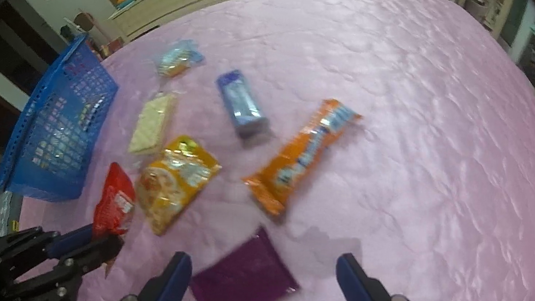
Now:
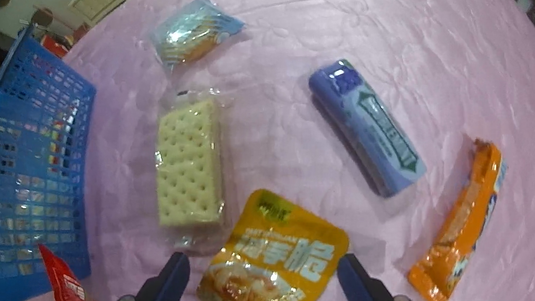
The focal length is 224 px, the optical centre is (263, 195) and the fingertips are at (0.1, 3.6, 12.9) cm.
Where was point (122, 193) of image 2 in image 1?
[116, 143]
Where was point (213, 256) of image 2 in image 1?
[149, 167]
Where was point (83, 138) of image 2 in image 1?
[103, 115]
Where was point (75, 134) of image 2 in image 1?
[98, 113]
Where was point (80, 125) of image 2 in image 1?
[103, 108]
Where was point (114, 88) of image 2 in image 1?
[129, 88]
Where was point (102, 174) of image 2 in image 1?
[109, 134]
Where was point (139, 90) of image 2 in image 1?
[142, 90]
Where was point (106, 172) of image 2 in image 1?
[111, 133]
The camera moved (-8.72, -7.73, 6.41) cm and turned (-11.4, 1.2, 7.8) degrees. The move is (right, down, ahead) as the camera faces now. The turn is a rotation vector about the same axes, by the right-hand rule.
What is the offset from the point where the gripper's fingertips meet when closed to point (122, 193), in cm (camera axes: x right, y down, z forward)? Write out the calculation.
In image 1: (116, 143)
Lens distortion: too large to triangulate
Depth: about 13.7 cm
Right of the camera: about -10.0 cm
Down from the camera: about -0.2 cm
From the fingertips = (right, down, depth) - fingertips = (-10.0, -0.2, 13.7) - (0.1, 3.6, 12.9) = (-10.1, -3.8, 0.8) cm
Between the fingers? no
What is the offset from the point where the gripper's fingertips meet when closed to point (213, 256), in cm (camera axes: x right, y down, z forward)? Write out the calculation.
In image 1: (149, 167)
Lens distortion: significant, but it mostly cancels in the depth
Corrected for the turn = (149, 167) rotated by (11.4, -1.2, -7.8) degrees = (132, 137)
Disparity in y = 137 - 256 = -119 px
Pixels from centre = 137 - 195 = -58 px
Depth = (focal length * move down - pixels from centre * move ahead) / disparity = (224 * (-7.73) - (-58) * 6.41) / (-119) = (-1731.52 - (-371.78)) / (-119) = -1359.74 / (-119) = 11.4 cm
Right of the camera = (x - centre x) * depth / focal length = (213 - 263) * 11.4 / 224 = -2.5 cm
Down from the camera = (y - centre y) * depth / focal length = (256 - 195) * 11.4 / 224 = 3.1 cm
From the fingertips = (right, down, depth) - fingertips = (-2.5, 3.1, 11.4) - (0.1, 3.6, 12.9) = (-2.6, -0.5, -1.5) cm
Between the fingers? maybe
